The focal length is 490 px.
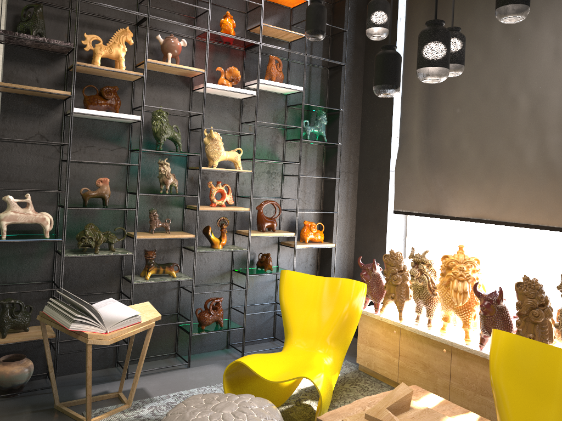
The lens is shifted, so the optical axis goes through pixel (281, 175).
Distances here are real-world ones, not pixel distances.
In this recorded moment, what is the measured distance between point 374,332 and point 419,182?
1.38 m

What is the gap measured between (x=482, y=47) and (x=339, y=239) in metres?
2.21

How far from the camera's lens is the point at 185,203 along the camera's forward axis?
4148 millimetres

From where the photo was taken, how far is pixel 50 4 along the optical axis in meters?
3.53

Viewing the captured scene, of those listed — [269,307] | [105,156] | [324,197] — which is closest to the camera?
[105,156]

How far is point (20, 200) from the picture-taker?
3.30 meters

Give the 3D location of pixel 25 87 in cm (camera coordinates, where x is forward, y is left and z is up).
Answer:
(322, 170, 58)

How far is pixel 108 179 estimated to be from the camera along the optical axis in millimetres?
3635

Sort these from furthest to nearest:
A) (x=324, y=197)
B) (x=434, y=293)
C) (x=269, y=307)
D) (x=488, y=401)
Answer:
1. (x=324, y=197)
2. (x=269, y=307)
3. (x=434, y=293)
4. (x=488, y=401)

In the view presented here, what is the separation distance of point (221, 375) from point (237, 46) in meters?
2.80

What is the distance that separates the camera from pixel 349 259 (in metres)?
4.98

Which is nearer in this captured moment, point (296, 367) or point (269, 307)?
point (296, 367)

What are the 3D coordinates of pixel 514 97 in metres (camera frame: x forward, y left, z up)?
(3.67, -1.77, 0.59)

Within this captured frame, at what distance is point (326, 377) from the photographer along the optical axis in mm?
2905

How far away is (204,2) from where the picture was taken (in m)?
4.22

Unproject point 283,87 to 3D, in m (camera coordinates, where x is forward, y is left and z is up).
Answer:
(4.37, -0.02, 0.79)

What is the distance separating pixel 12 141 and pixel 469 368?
11.4 ft

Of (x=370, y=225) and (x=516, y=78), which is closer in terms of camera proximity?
(x=516, y=78)

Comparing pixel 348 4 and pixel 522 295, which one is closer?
pixel 522 295

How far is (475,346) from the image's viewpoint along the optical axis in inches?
125

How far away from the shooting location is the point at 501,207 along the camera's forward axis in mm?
3707

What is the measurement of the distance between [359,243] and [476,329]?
1560 millimetres

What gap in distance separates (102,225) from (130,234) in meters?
0.23
